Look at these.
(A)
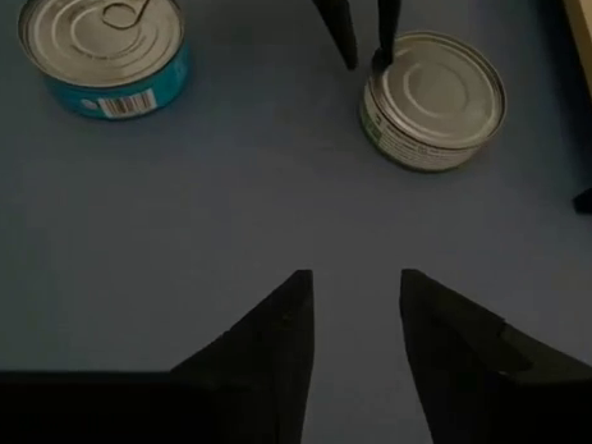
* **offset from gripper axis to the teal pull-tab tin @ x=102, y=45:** left: 13 cm, up: 6 cm
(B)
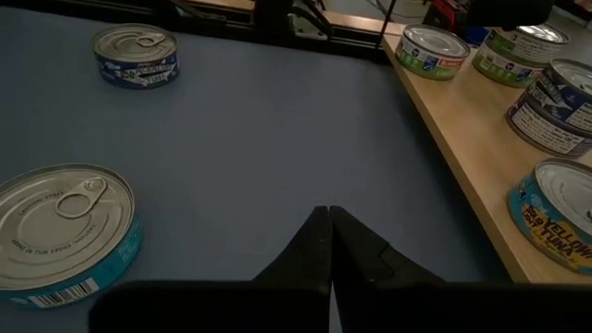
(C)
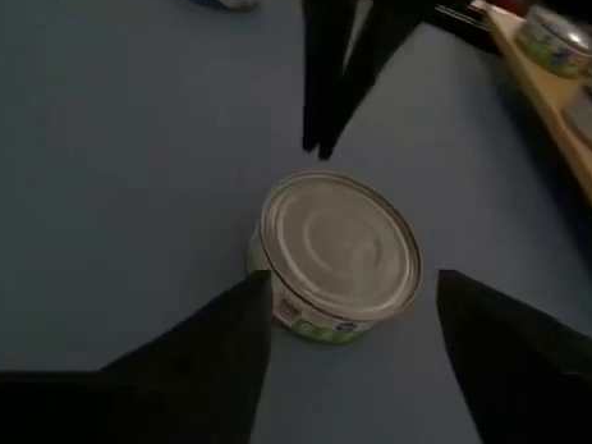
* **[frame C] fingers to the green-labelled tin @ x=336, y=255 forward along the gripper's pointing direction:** 7 cm
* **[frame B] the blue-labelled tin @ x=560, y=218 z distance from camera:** 20 cm
